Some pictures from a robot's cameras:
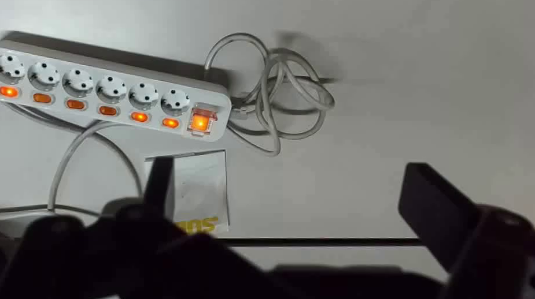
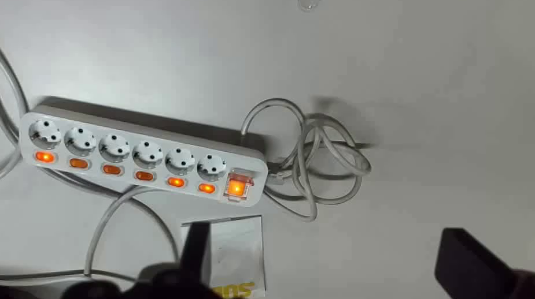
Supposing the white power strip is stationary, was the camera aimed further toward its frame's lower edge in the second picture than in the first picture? No
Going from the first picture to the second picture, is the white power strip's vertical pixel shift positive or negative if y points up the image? Negative
